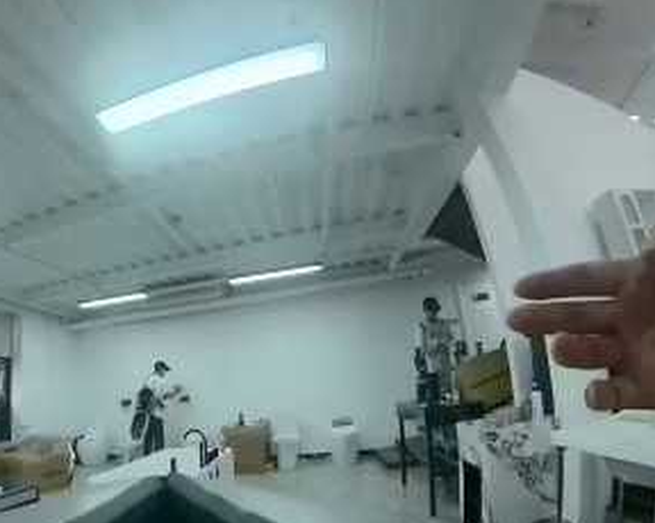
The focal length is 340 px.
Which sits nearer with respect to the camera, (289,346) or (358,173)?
(358,173)

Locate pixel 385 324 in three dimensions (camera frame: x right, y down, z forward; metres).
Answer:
(0.846, 0.870, 5.191)

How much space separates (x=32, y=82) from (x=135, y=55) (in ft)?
1.944

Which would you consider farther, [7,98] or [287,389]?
[287,389]

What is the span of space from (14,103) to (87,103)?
1.434 ft

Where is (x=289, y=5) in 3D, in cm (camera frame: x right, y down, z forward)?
(-7.5, -125.5, 157.9)

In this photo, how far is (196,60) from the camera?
1.672 metres

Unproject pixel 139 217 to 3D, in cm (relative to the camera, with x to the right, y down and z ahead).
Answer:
(-169.6, -46.9, 289.0)

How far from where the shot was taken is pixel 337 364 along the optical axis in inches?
195.52

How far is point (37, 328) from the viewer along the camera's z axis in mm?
3808

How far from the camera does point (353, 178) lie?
10.749 ft

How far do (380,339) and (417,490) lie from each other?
2284 millimetres

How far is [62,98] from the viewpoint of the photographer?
1479 mm

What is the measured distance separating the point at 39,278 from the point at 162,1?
383.6 cm

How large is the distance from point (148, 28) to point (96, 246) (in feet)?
8.498

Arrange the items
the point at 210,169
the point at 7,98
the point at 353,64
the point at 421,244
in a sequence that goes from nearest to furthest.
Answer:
the point at 7,98, the point at 353,64, the point at 210,169, the point at 421,244

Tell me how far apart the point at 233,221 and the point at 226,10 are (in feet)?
7.371

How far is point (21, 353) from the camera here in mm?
3385

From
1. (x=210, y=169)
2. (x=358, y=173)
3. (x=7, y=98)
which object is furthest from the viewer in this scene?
(x=358, y=173)

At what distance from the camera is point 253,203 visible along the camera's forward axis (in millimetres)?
3273

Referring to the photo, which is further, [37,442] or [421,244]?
[421,244]

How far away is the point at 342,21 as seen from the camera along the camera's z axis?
176.4cm

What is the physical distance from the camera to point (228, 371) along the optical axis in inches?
188.16
